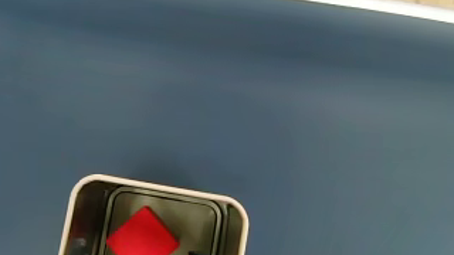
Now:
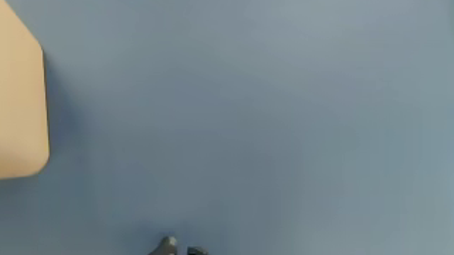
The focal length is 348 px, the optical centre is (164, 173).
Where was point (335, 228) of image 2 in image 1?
out of view
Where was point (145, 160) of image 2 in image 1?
out of view
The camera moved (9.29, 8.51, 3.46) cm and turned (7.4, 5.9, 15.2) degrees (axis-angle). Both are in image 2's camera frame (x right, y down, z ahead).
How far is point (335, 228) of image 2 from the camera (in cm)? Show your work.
Match in image 1: out of view, so can't triangulate
Depth ≈ 16.6 cm
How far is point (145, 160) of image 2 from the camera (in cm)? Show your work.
Match in image 1: out of view, so can't triangulate
Depth ≈ 17.5 cm
